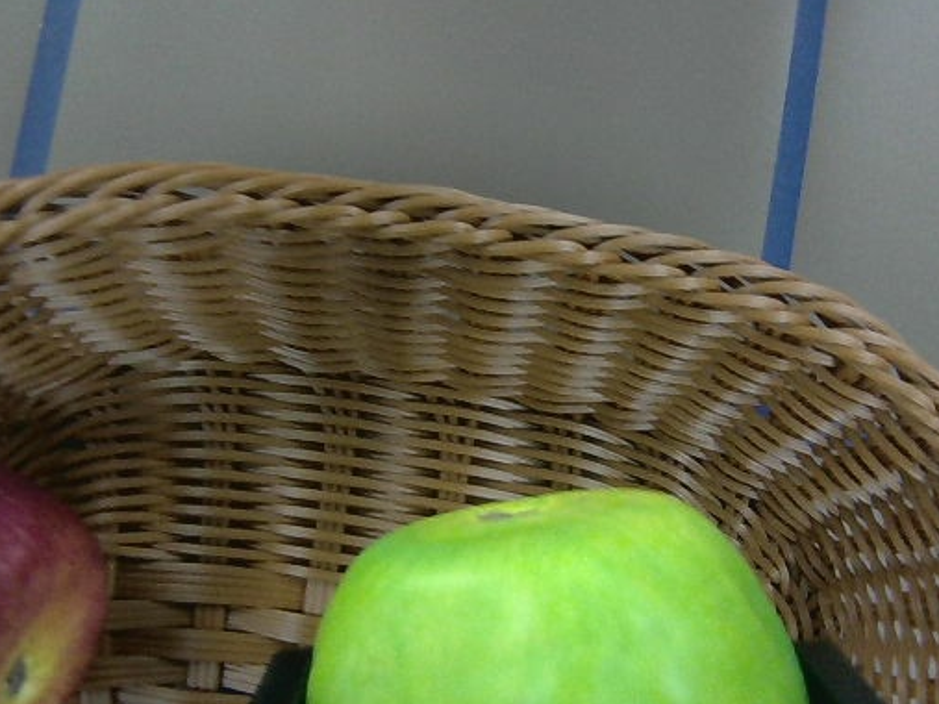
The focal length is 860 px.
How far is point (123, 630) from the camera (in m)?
0.240
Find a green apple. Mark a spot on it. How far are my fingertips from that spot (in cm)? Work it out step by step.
Where the fingertips would meet: at (550, 675), depth ≈ 16.0 cm
Green apple: at (560, 651), depth ≈ 12.2 cm
Forward = object depth - fingertip depth = 12.2 - 16.0 = -3.8 cm
Right of the fingertips ≈ -0.1 cm
Down from the fingertips ≈ -1.7 cm
Total distance = √(forward² + right² + down²) = √((-3.8)² + (-0.1)² + (-1.7)²) = 4.2 cm
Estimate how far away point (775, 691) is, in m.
0.130
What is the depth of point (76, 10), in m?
0.263
